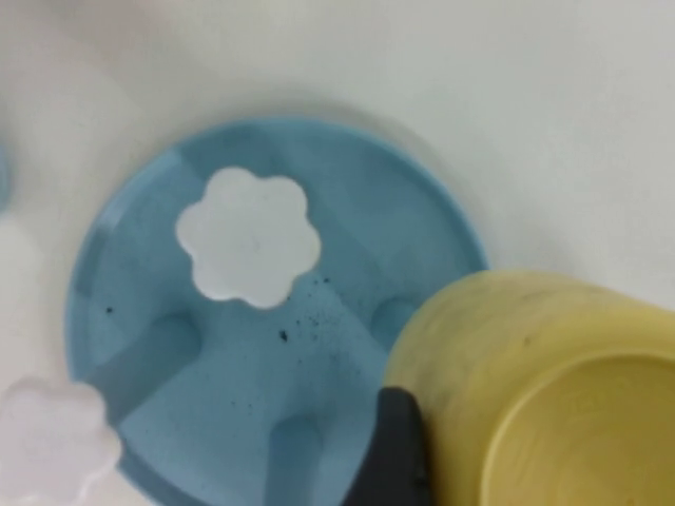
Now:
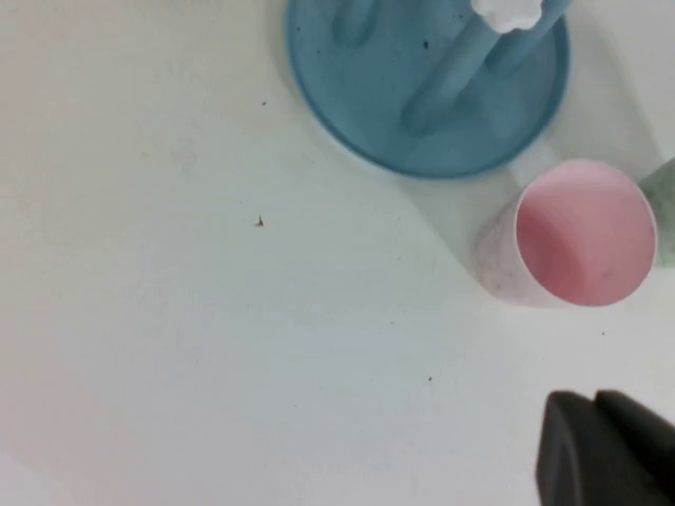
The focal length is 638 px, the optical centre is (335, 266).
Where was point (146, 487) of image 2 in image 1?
out of view
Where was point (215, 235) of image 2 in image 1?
out of view
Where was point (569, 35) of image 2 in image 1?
[491, 245]
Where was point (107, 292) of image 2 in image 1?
out of view
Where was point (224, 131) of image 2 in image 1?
out of view
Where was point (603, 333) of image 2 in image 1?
out of view
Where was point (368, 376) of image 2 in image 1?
out of view
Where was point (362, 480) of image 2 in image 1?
out of view
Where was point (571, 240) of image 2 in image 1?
out of view
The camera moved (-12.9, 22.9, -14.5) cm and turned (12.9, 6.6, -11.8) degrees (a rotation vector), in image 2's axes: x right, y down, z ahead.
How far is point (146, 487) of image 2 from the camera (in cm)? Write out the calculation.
Same point in image 1: out of view, so can't triangulate
Depth ~ 35.6 cm
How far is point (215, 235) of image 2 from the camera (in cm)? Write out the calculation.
Same point in image 1: out of view, so can't triangulate
Depth ~ 38.6 cm
